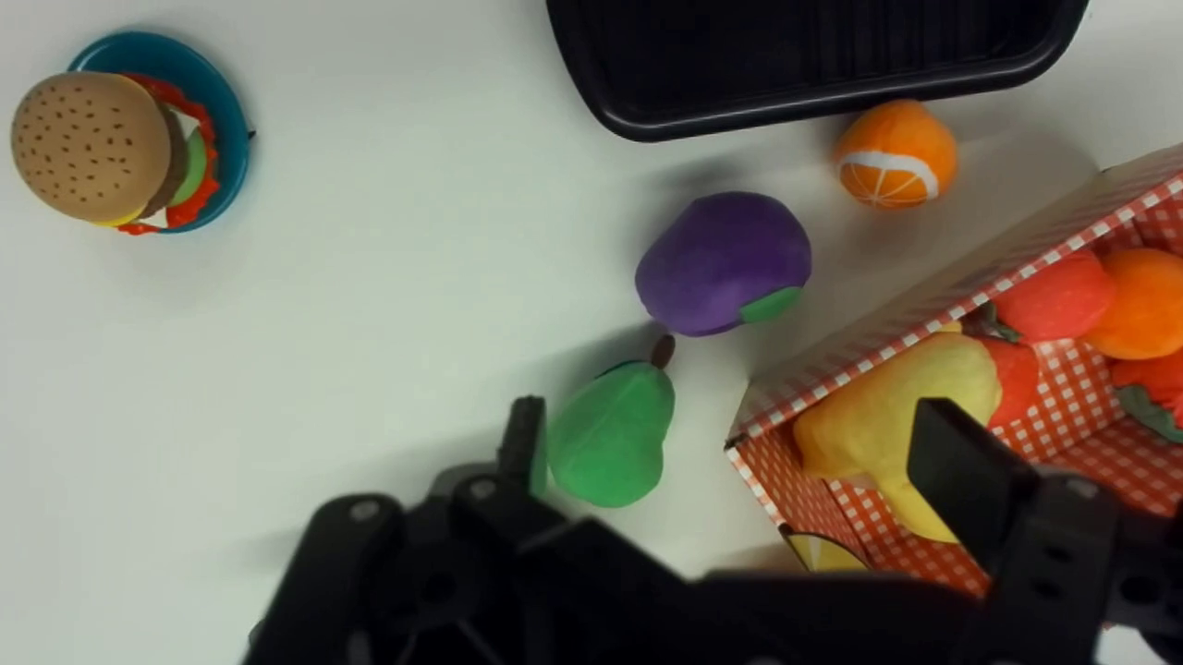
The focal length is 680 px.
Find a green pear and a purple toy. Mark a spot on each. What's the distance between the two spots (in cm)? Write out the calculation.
Green pear: at (615, 432), depth ≈ 33.7 cm
Purple toy: at (725, 263), depth ≈ 31.4 cm
Offset across the image ≈ 9.6 cm
Depth offset = 33.7 − 31.4 = 2.3 cm
Distance = √(offset across the image² + depth offset²) = √(9.6² + 2.3²) = 9.9 cm
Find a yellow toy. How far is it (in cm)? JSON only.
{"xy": [859, 432], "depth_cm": 30.8}
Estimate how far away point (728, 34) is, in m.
0.341
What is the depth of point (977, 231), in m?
0.371
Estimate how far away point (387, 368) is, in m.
0.389
